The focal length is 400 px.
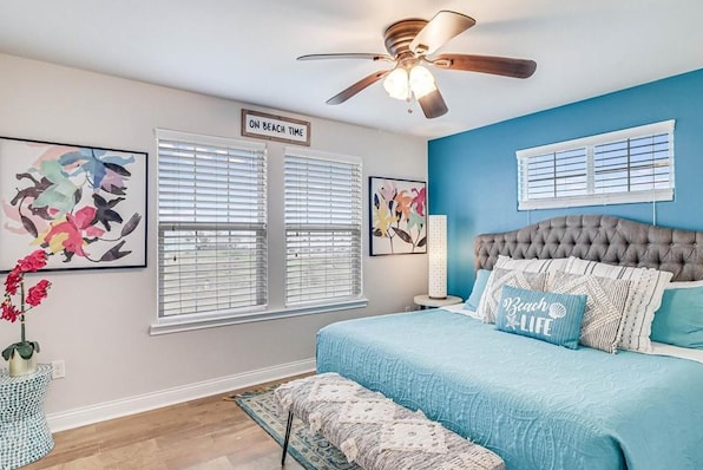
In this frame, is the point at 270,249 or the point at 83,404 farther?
the point at 270,249

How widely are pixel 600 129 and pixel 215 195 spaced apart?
10.4 ft

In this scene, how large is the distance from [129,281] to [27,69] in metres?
1.51

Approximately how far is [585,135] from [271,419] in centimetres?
331

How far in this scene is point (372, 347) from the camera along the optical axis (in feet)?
8.04

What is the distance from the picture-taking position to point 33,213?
253 centimetres

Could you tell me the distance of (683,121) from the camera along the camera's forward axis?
2.81 metres

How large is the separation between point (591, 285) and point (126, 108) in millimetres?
3383

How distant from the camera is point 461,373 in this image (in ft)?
6.44

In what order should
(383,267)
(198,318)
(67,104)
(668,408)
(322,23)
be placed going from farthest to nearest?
(383,267), (198,318), (67,104), (322,23), (668,408)

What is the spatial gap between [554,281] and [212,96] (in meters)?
2.94

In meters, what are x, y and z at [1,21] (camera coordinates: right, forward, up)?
(-1.82, 2.08, 1.11)

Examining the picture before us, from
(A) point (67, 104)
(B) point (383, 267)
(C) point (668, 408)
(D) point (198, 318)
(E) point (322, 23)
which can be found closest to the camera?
(C) point (668, 408)

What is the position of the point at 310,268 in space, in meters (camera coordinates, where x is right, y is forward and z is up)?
(-0.39, 3.82, -0.32)

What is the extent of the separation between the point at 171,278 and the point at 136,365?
67 centimetres

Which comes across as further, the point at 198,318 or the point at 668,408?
the point at 198,318

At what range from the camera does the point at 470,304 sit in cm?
353

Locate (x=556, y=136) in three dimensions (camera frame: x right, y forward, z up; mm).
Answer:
(1790, 3532, 861)

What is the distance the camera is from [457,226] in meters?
4.41

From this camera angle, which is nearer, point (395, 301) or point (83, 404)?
point (83, 404)

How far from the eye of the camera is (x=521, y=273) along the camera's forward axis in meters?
3.02

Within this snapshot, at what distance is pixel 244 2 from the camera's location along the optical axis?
75.7 inches

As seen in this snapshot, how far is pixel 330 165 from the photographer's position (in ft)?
13.0
